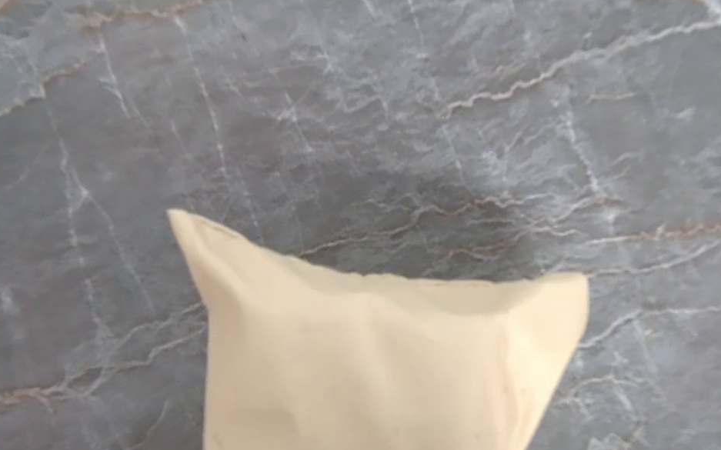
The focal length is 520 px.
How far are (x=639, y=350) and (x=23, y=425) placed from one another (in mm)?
139

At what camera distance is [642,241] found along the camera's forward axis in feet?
0.404

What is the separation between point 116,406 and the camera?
10.9cm

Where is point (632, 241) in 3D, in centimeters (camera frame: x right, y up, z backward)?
(6.3, -0.4, -12.3)

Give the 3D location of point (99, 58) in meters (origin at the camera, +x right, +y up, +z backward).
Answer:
(-0.060, 0.035, -0.119)

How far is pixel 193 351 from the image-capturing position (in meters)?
0.112

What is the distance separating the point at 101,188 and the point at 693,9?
0.474ft

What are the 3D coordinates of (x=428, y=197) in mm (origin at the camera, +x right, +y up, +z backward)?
(15, 6, -120)

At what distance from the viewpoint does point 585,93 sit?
12.6cm

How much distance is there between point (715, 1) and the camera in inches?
5.20

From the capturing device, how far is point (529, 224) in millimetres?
121

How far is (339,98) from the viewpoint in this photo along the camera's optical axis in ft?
0.399

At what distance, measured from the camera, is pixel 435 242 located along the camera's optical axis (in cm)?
11.9

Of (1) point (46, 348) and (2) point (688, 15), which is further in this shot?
(2) point (688, 15)

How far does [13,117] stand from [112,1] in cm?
3.3

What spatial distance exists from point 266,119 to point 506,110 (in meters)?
0.056

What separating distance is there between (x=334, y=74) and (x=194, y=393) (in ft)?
0.246

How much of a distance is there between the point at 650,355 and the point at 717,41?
7.2 cm

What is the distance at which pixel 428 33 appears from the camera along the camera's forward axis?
12.5 centimetres
